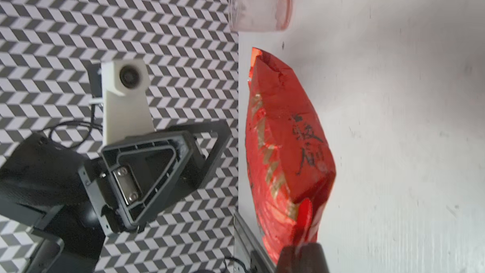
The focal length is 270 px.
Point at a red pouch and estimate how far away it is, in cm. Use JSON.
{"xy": [292, 172], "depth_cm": 8.7}
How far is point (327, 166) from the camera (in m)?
0.091
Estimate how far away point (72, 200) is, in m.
0.264
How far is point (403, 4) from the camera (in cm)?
18.1
